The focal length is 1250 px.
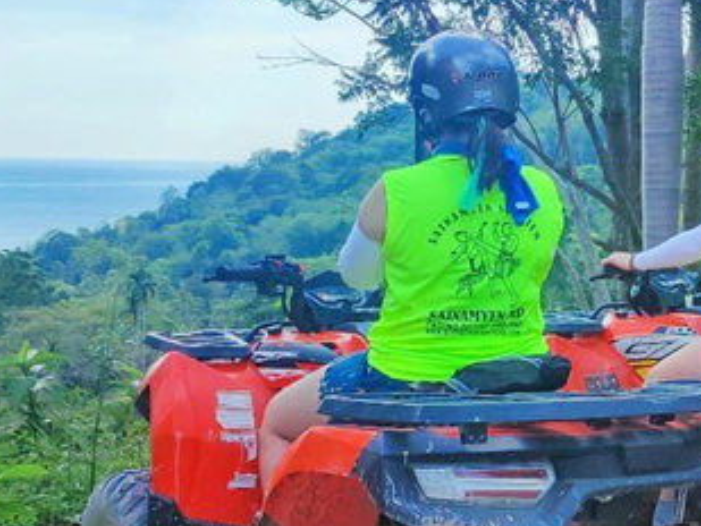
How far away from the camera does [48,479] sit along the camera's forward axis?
8.05 meters

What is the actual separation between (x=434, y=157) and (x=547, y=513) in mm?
1182

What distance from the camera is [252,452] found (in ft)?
14.0

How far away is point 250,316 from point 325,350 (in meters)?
21.9

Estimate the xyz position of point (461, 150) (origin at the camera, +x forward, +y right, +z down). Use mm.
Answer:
(3638, 327, -330)

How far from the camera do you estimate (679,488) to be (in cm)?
313

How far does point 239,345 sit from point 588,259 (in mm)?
15720

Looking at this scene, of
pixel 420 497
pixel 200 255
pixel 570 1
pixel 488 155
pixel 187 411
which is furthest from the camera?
pixel 200 255

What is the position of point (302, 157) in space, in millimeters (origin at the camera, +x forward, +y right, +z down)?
(33513, -1231, -2821)

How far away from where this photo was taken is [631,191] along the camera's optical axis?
1617cm

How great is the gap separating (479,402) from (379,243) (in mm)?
881

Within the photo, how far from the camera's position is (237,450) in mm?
4273

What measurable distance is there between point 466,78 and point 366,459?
120 centimetres

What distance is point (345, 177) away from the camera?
3045 centimetres

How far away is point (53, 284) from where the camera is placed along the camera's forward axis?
1271 inches

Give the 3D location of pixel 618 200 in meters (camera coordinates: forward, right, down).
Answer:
(15.99, 3.49, -0.81)

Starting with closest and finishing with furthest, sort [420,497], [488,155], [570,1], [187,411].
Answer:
[420,497] → [488,155] → [187,411] → [570,1]

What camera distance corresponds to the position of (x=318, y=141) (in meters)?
34.0

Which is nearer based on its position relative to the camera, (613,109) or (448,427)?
(448,427)

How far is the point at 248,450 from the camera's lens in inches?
168

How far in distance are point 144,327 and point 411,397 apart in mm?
26160

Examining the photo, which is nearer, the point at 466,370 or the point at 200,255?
the point at 466,370

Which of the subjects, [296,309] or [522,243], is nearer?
[522,243]
